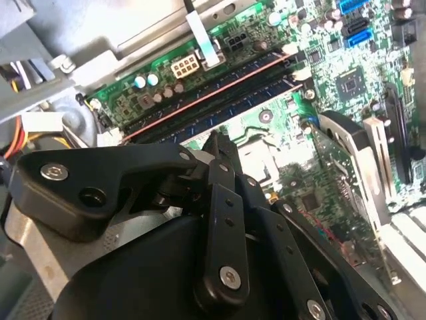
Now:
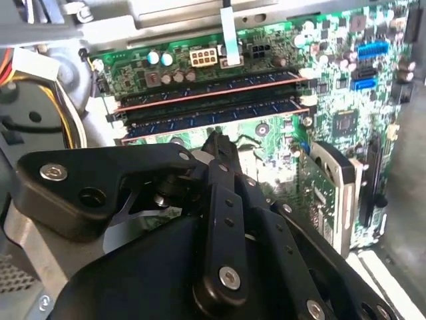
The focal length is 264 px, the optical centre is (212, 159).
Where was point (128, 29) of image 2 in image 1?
[111, 63]
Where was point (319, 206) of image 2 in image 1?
[343, 177]
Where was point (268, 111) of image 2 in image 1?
[262, 98]
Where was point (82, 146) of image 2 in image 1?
hidden
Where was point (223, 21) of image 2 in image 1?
[192, 26]
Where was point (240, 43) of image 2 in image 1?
[215, 40]
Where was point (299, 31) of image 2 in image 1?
[272, 9]
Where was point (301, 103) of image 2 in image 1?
[295, 79]
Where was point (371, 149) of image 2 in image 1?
[388, 102]
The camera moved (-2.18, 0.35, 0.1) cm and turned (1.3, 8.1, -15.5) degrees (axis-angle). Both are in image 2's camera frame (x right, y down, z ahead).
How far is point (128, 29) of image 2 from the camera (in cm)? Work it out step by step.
In image 1: (111, 63)
Lens distortion: small
Corrected for the turn = (111, 63) rotated by (-1.3, -8.1, 15.5) degrees = (98, 34)
Disparity in x = 98 - 128 = -30 px
Pixels from centre = 98 - 212 = -114 px
Depth = (focal length * move right - pixels from centre * move ahead) / disparity = (264 * (-2.18) - (-114) * 0.1) / (-30) = (-575.52 - (-11.4)) / (-30) = -564.12 / (-30) = 18.8 cm
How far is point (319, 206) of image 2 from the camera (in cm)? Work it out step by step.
In image 1: (343, 177)
Lens distortion: small
Corrected for the turn = (343, 177) rotated by (-1.3, -8.1, 15.5) degrees = (290, 210)
Disparity in x = 290 - 319 = -29 px
Pixels from centre = 290 - 212 = 78 px
Depth = (focal length * move right - pixels from centre * move ahead) / disparity = (264 * (-2.18) - 78 * 0.1) / (-29) = (-575.52 - 7.8) / (-29) = -583.32 / (-29) = 20.1 cm
